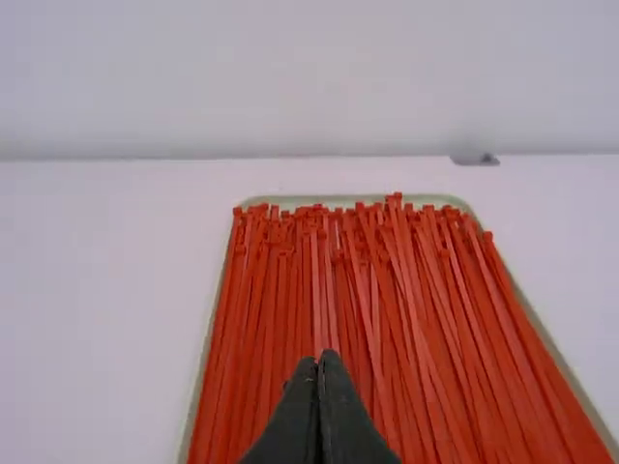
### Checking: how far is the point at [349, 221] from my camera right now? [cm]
40

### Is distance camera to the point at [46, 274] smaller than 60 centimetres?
Yes.

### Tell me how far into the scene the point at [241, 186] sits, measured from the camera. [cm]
48

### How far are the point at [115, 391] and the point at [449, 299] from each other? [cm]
26

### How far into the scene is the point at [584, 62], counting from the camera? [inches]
20

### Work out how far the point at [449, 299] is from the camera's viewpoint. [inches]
13

